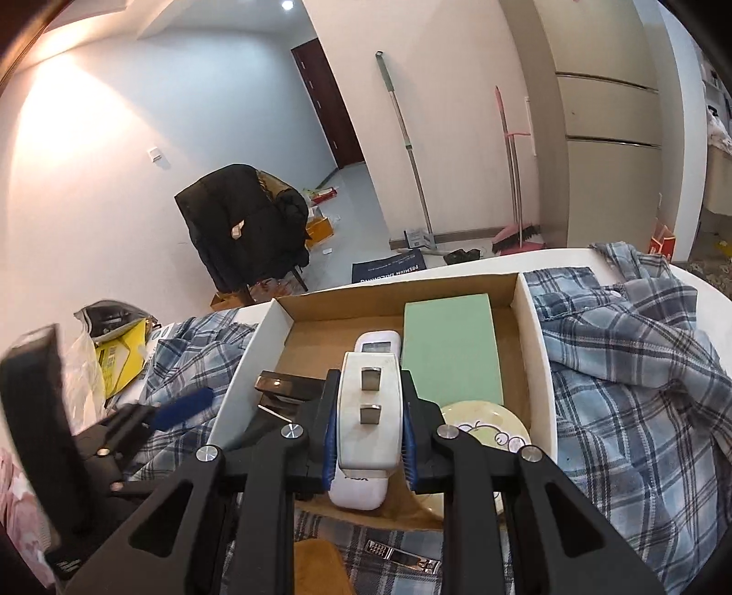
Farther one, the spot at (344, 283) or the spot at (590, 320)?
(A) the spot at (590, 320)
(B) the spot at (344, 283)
(B) the spot at (344, 283)
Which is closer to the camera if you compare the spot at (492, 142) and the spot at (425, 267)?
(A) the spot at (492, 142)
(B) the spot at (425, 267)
(A) the spot at (492, 142)
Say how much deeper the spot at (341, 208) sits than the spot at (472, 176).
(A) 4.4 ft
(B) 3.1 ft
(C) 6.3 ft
(A) 4.4 ft
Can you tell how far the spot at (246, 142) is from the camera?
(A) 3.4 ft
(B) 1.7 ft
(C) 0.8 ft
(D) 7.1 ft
(D) 7.1 ft
